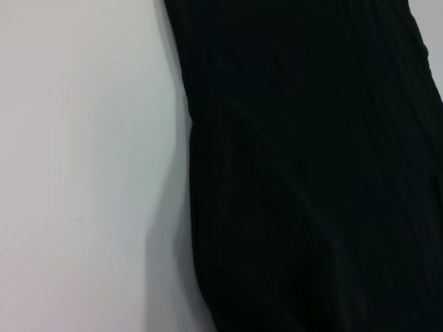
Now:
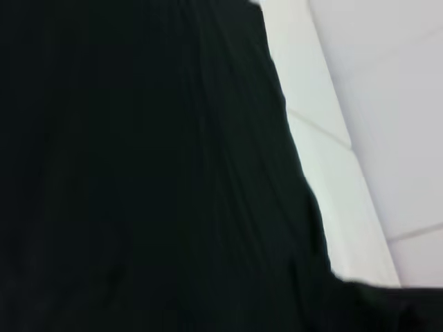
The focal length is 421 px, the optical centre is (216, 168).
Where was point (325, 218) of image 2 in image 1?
out of view
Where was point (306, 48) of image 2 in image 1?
out of view
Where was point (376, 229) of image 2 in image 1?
out of view
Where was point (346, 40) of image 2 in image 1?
out of view
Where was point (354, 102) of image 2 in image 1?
out of view
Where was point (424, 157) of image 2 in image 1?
out of view
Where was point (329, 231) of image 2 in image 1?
out of view
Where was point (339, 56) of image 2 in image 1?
out of view
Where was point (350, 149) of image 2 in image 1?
out of view
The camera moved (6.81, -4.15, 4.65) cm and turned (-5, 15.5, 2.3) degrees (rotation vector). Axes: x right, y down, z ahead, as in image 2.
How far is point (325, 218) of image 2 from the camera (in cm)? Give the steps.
Same point in image 1: out of view, so can't triangulate
Estimated depth ≈ 64.1 cm
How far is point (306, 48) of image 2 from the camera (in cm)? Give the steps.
Same point in image 1: out of view, so can't triangulate
Estimated depth ≈ 90.0 cm
